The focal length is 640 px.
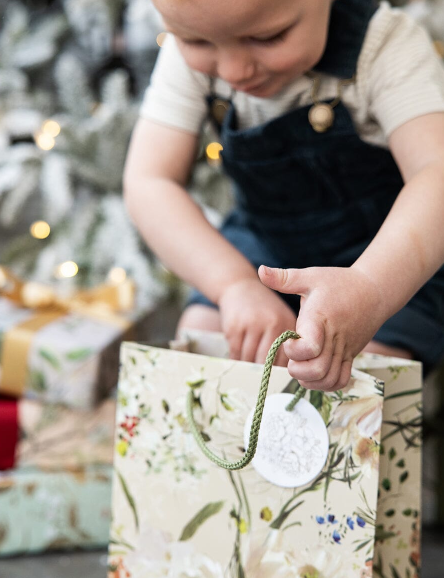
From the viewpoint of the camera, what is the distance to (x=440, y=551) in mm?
804

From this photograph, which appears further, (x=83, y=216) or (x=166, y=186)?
(x=83, y=216)

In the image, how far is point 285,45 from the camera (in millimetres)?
500

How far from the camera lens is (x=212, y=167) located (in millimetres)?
1037

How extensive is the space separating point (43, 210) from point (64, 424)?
37cm

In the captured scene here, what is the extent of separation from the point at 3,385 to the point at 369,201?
50cm

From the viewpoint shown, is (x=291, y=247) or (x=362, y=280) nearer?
(x=362, y=280)

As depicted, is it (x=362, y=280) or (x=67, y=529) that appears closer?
(x=362, y=280)

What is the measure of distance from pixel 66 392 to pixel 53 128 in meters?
0.47

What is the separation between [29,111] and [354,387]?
89 cm

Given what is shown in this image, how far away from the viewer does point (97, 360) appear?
0.77m

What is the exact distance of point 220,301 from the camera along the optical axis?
0.54m

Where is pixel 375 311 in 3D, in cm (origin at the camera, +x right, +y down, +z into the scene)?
(10, 1, 42)

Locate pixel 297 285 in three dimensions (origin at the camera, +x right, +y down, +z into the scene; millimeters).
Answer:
(48, -2, 400)

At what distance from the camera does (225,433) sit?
1.53 feet

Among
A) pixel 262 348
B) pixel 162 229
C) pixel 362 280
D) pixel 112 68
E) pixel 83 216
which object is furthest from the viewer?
pixel 112 68

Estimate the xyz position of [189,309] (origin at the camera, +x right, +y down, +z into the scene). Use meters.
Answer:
(-0.04, 0.02, 0.71)

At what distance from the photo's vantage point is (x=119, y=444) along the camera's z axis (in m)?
0.50

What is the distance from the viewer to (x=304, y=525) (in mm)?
449

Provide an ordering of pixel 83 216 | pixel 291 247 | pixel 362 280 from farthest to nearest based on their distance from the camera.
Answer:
pixel 83 216, pixel 291 247, pixel 362 280

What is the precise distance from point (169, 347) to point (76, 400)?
30 cm

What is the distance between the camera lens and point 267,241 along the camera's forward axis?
749mm

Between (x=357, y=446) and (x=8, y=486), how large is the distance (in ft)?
1.65
